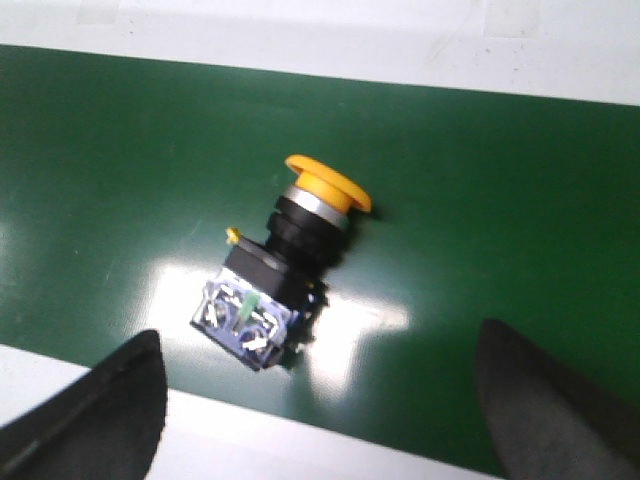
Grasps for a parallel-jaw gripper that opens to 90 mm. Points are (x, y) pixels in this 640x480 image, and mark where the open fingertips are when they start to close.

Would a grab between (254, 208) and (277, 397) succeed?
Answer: Yes

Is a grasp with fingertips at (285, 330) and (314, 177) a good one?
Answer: No

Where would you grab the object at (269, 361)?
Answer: [[237, 235], [348, 298]]

